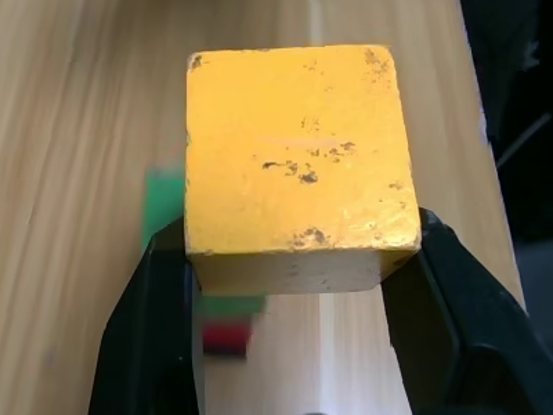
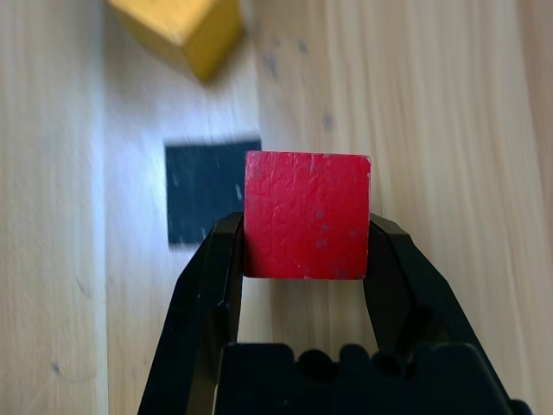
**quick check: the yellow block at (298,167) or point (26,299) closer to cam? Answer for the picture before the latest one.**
The yellow block at (298,167)

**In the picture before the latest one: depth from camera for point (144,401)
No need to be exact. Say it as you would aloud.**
Three inches

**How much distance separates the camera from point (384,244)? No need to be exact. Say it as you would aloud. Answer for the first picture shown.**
Four inches

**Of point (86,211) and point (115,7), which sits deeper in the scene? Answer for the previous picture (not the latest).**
Point (115,7)

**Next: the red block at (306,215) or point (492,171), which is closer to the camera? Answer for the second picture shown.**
The red block at (306,215)

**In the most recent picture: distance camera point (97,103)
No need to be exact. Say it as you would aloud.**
Seven inches

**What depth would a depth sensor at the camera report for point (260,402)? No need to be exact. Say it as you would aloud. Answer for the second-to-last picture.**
Nine inches

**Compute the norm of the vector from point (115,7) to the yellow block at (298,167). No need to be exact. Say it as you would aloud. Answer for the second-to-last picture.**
Ten inches

